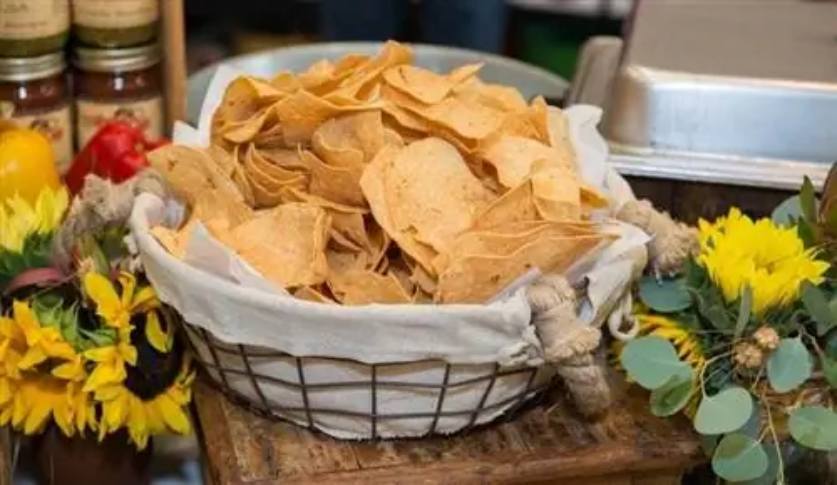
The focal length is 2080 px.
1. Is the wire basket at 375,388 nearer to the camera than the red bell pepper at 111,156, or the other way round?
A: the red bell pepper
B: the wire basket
B
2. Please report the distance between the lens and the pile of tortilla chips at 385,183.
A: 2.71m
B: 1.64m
B
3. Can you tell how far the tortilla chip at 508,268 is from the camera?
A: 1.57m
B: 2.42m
A
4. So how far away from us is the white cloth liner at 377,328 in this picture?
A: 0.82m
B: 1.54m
B
